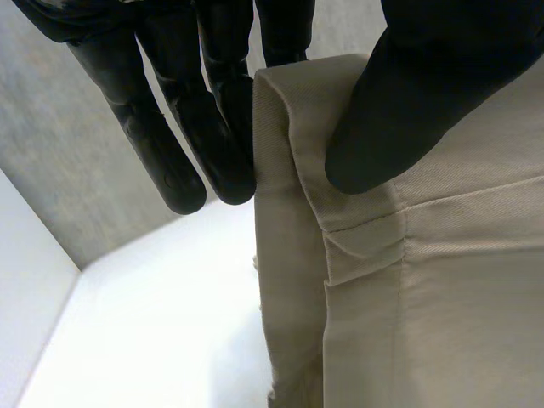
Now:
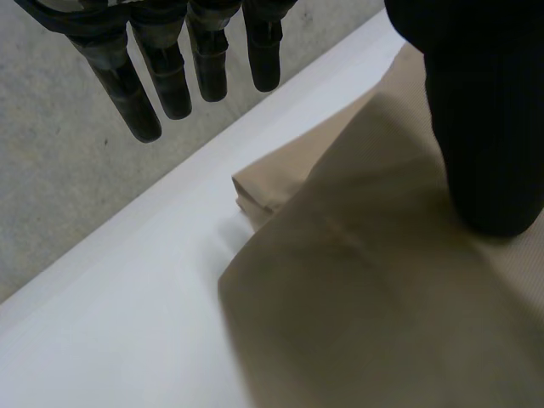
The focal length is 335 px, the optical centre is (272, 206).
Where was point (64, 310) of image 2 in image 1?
[168, 265]
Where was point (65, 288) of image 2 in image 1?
[165, 253]
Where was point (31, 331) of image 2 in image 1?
[147, 273]
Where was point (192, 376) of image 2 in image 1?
[255, 303]
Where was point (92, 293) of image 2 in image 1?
[188, 259]
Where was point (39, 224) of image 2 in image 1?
[144, 207]
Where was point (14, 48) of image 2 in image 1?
[162, 95]
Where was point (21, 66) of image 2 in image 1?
[163, 106]
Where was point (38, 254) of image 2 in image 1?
[138, 226]
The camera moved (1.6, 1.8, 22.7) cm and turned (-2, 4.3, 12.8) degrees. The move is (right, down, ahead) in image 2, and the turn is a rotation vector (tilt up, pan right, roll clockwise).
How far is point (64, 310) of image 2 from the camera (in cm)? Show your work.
Same point in image 1: (168, 265)
Lens distortion: small
Corrected for the turn = (168, 265) rotated by (2, -4.3, -12.8) degrees = (156, 279)
Parallax in x = 156 - 64 = 92 px
Pixels from centre = 156 - 272 = -116 px
Depth = (focal length × move right - pixels from centre × move ahead) / parallax = (335 × 1.6 - (-116) × 22.7) / 92 = (536 - (-2633.2)) / 92 = 3169.2 / 92 = 34.4 cm
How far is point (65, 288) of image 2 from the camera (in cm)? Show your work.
Same point in image 1: (165, 253)
Lens distortion: small
Corrected for the turn = (165, 253) rotated by (2, -4.3, -12.8) degrees = (150, 268)
Parallax in x = 150 - 65 = 85 px
Pixels from centre = 150 - 272 = -122 px
Depth = (focal length × move right - pixels from centre × move ahead) / parallax = (335 × 1.6 - (-122) × 22.7) / 85 = (536 - (-2769.4)) / 85 = 3305.4 / 85 = 38.9 cm
